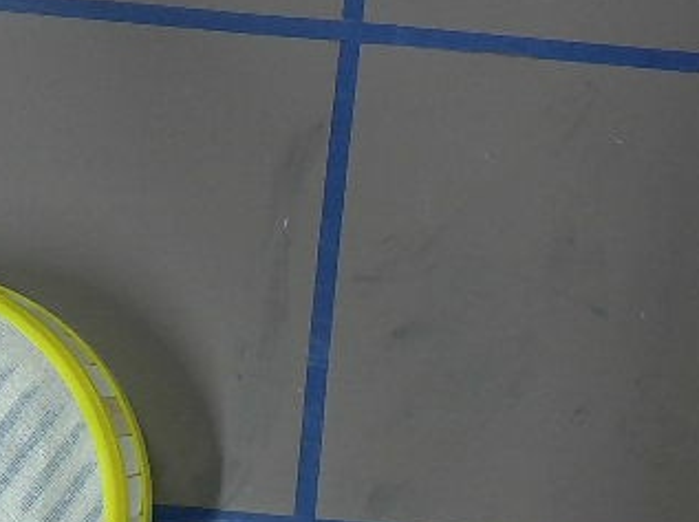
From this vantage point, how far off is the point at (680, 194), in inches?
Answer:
Somewhere near 19 inches.
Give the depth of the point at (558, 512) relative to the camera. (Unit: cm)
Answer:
Somewhere near 47 centimetres.
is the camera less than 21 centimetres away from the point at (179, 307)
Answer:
no
